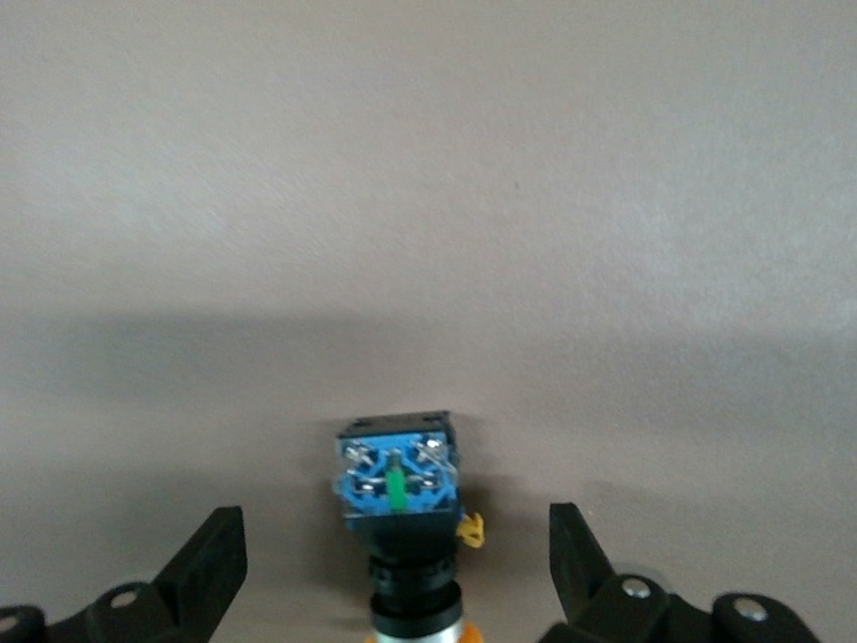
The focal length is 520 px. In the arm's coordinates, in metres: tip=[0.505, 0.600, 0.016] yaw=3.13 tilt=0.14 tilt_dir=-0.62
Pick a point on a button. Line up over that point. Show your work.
Button: at (401, 503)
Spot straight below the gripper: (397, 512)
Offset right in the picture ≈ 0.004 m
Offset up in the picture ≈ 0.008 m
Picture right, in the arm's axes = (cos(yaw), sin(yaw)) = (cos(3.13), sin(3.13)) = (-1.000, 0.012)
Picture up, in the arm's axes = (-sin(yaw), cos(yaw)) = (-0.012, -1.000)
Move = offset right * picture right + offset up * picture up = 0.004 * (-1.000, 0.012) + 0.008 * (-0.012, -1.000) = (-0.004, -0.008) m
Target = tip + move = (0.505, 0.600) + (-0.004, -0.008) = (0.501, 0.592) m
Distance to move = sqrt((-0.004)^2 + (-0.008)^2) = 0.009 m
Lined up before moving (within 0.02 m)? 0.009 < 0.02, so yes
